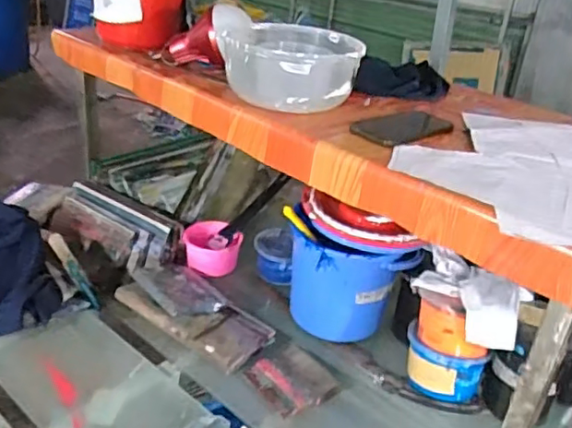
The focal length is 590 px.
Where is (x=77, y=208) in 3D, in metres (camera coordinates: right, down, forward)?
(-0.440, -0.011, 1.250)

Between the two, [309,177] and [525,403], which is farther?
[309,177]

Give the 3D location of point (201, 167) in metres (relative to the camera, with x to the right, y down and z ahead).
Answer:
(-0.200, -0.110, 1.407)

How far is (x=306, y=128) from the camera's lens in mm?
894

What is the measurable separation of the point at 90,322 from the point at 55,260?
0.443ft

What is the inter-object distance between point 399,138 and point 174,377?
541mm

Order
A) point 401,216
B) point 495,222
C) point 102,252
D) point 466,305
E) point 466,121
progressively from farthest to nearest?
1. point 102,252
2. point 466,121
3. point 466,305
4. point 401,216
5. point 495,222

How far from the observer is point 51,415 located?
0.906 m

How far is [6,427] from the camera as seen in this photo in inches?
34.56

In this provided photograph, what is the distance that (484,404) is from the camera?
94.0 cm

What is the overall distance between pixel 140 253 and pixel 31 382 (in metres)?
0.314

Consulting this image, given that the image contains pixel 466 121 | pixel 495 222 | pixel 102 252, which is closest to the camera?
pixel 495 222

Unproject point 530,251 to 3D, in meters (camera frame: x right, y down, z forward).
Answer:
(0.268, 0.041, 0.653)

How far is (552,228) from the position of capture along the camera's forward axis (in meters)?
0.657

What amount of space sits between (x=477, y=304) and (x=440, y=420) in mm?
198

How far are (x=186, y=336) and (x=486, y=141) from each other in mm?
567

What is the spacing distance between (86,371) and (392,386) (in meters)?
0.509

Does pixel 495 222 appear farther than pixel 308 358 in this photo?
No

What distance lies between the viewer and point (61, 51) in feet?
4.039

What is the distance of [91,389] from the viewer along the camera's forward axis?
0.963 meters

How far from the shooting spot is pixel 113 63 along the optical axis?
1139 mm

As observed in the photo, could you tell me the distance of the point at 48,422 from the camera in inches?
35.03

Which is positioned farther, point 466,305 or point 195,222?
point 195,222
